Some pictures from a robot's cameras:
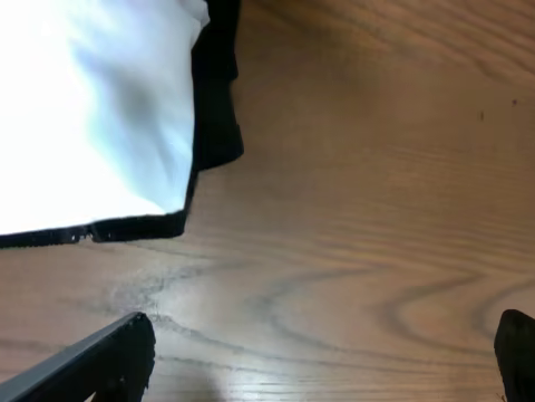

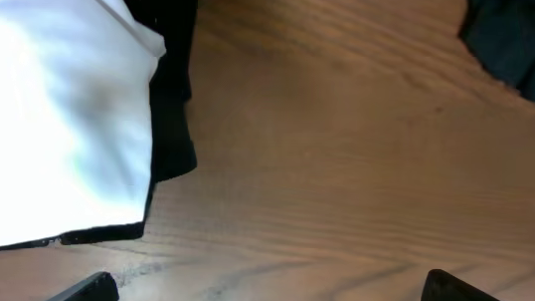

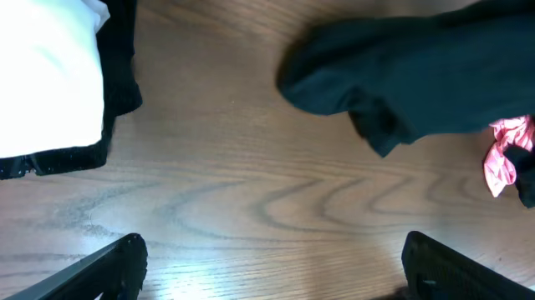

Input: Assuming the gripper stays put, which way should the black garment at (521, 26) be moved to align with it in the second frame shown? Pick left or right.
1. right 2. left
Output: 2. left
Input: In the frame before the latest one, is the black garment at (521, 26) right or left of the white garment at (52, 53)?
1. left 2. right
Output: 2. right
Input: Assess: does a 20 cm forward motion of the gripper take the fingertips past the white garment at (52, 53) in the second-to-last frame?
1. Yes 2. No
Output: 1. Yes
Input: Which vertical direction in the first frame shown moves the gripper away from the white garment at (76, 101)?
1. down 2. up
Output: 1. down
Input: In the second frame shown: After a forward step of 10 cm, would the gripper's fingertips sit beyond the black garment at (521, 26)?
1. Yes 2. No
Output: 2. No
